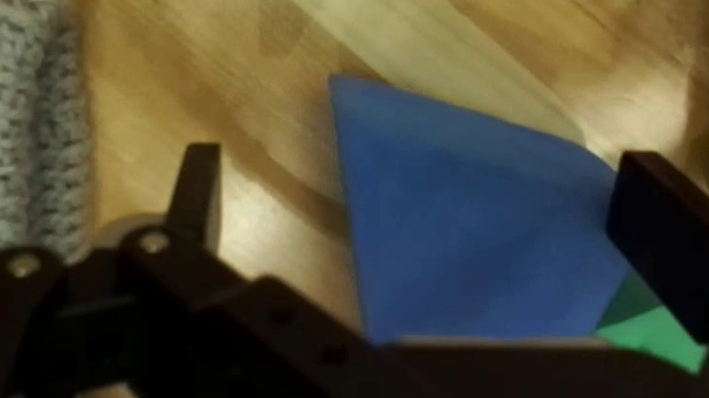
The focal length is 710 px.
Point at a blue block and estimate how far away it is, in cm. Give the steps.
Location: (491, 261)
Edge pixels: (349, 211), (608, 199)
Size in pixels = sqrt((608 - 349)^2 + (211 - 199)^2) = 259 px
Physical size ≈ 5.9 cm
Distance from the camera = focal length * physical size / size in pixels = 710 * 5.9 / 259 = 16.2 cm
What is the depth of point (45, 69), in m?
0.186
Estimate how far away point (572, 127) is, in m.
0.187
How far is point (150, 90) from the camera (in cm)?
19.9
